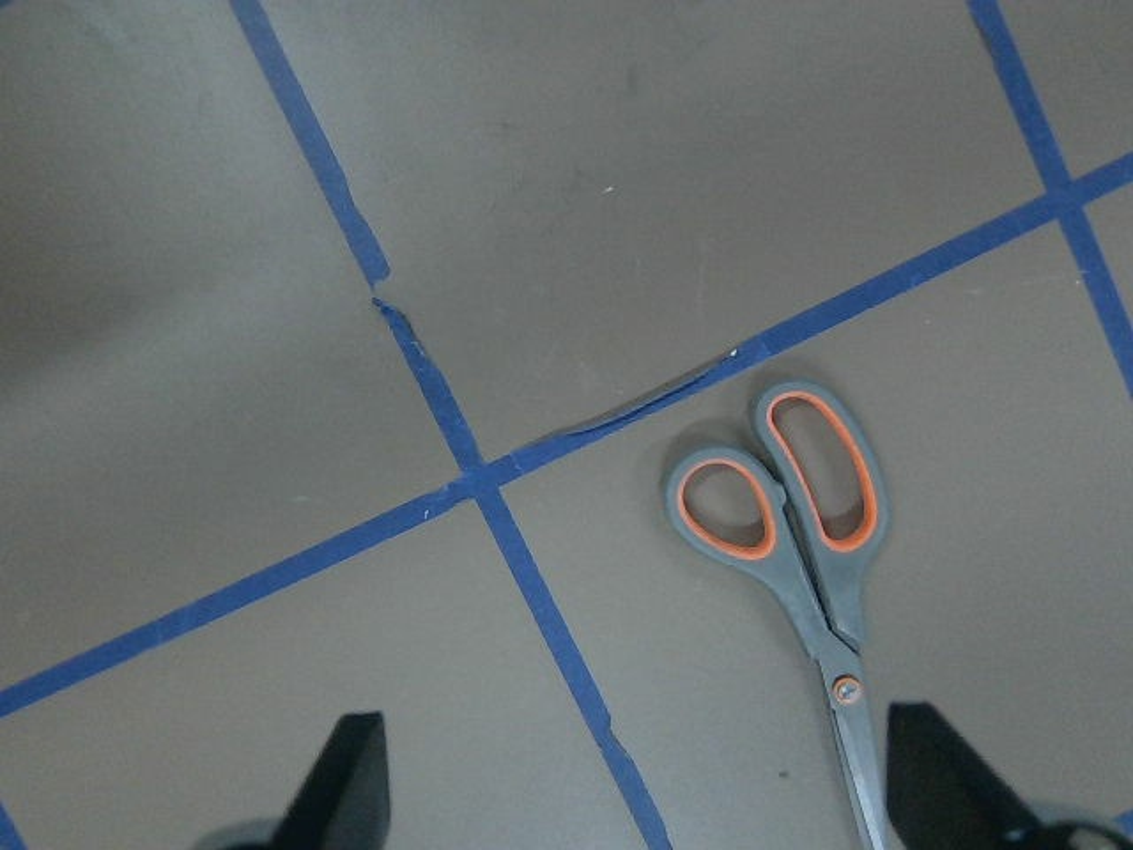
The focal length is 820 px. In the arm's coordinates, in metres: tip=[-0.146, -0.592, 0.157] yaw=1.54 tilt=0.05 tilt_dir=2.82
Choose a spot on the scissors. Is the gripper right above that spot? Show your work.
Scissors: pixel (811, 567)
Going straight down, the gripper lands at: (599, 554)
Offset right in the image ≈ 0.079 m
Offset up in the image ≈ -0.007 m
Image right, in the arm's axes = (cos(yaw), sin(yaw)) = (cos(1.54), sin(1.54)) = (0.031, 1.000)
Image up, in the arm's axes = (-sin(yaw), cos(yaw)) = (-1.000, 0.031)
Move = offset right · image right + offset up · image up = 0.079 · (0.031, 1.000) + (-0.007) · (-1.000, 0.031) = (0.009, 0.079) m
Goal = tip + move = (-0.146, -0.592) + (0.009, 0.079) = (-0.137, -0.513) m
Length of the move = √(0.009² + 0.079²) = 0.080 m
Lined up (within 0.02 m)? 0.080 ≥ 0.02, so no
